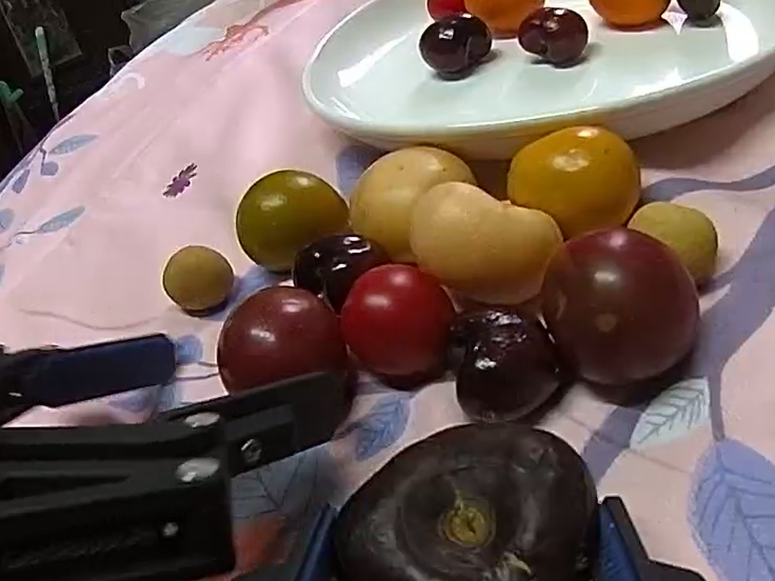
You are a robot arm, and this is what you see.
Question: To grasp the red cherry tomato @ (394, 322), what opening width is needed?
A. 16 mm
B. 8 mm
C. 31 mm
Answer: C. 31 mm

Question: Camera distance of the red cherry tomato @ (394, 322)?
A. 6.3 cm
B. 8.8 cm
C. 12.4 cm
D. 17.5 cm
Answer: D. 17.5 cm

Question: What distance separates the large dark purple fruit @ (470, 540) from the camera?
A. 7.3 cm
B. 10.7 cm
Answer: B. 10.7 cm

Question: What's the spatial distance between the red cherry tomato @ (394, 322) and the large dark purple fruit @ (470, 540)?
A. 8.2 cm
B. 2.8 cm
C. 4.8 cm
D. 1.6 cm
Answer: A. 8.2 cm

